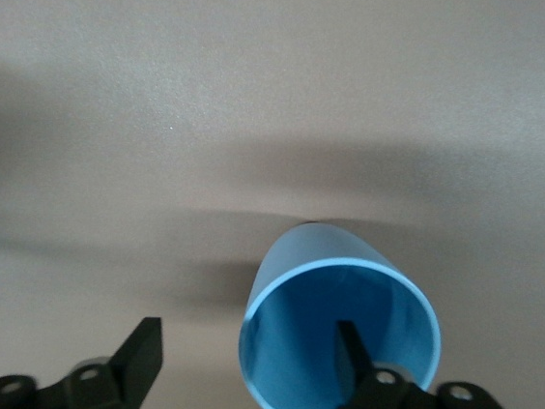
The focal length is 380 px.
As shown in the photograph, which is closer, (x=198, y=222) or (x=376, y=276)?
(x=376, y=276)

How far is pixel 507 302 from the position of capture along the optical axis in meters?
0.26

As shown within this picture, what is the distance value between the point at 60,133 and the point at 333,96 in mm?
171

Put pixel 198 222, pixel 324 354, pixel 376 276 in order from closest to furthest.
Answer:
pixel 324 354 → pixel 376 276 → pixel 198 222

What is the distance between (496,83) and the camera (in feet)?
0.75

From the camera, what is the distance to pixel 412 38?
0.728ft

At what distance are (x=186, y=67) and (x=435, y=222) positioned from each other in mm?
185

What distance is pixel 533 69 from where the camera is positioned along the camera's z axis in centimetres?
22.6

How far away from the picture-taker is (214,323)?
0.26m

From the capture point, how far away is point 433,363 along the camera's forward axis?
0.483 feet

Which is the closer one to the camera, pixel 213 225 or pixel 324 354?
pixel 324 354

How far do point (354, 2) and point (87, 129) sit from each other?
0.18 metres

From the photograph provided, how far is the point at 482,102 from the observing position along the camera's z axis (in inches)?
9.04

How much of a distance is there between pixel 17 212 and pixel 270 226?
165 millimetres

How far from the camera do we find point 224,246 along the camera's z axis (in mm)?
247

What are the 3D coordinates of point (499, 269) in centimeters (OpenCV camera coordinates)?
(15.3, 4.4, 25.1)

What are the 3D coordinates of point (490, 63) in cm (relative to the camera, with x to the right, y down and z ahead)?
(13.2, -8.5, 22.5)

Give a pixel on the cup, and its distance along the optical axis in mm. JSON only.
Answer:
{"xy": [293, 289], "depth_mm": 253}
